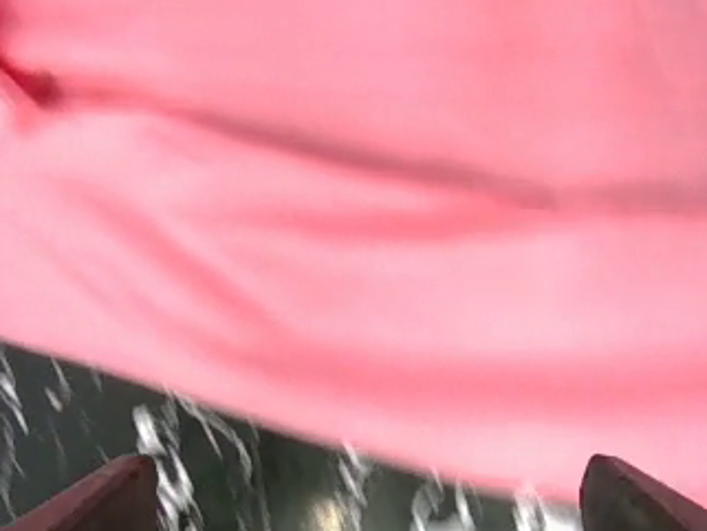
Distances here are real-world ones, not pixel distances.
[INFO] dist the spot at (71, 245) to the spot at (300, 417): 11.1 centimeters.
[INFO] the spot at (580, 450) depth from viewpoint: 24.7 centimeters.
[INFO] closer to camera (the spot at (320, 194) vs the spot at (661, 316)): The spot at (661, 316).
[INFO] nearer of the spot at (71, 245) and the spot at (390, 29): The spot at (390, 29).
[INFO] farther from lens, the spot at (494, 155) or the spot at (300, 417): The spot at (300, 417).
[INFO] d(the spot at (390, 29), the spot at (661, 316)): 10.3 centimeters.
